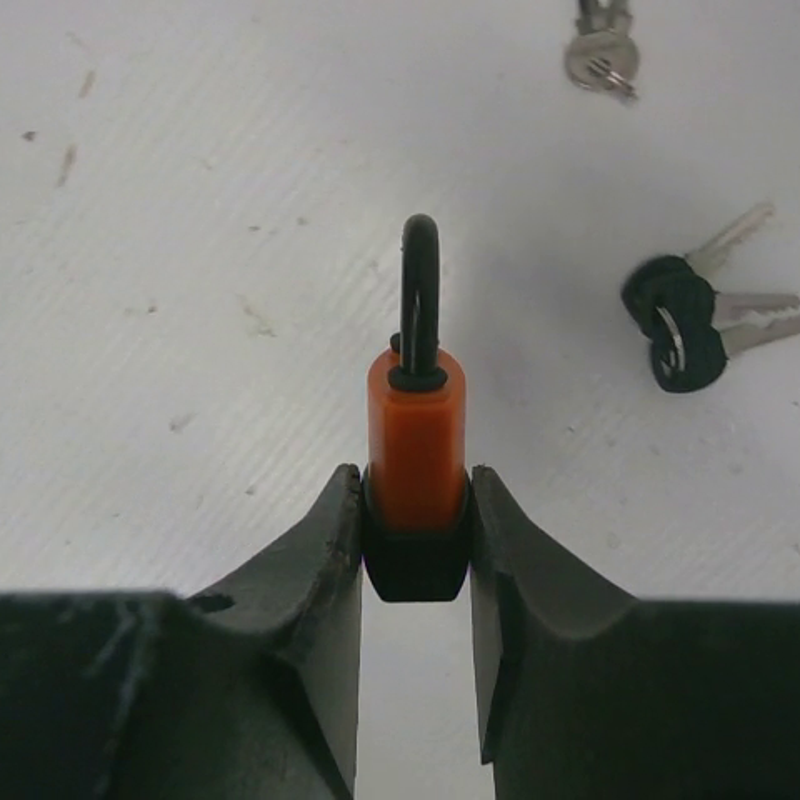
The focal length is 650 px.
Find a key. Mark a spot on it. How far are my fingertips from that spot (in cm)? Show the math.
Where the fingertips would meet: pixel (421, 481), depth ~ 14.9 cm
Key: pixel (600, 54), depth ~ 19.9 cm
Forward = object depth - fingertip depth = 19.9 - 14.9 = 5.0 cm
Right of the fingertips ~ 5.5 cm
Down from the fingertips ~ -12.6 cm
Straight-line distance = sqrt(forward**2 + right**2 + down**2) = sqrt(5.0**2 + 5.5**2 + (-12.6)**2) = 14.6 cm
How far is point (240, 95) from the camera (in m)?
0.214
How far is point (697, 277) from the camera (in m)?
0.203
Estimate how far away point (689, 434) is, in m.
0.220
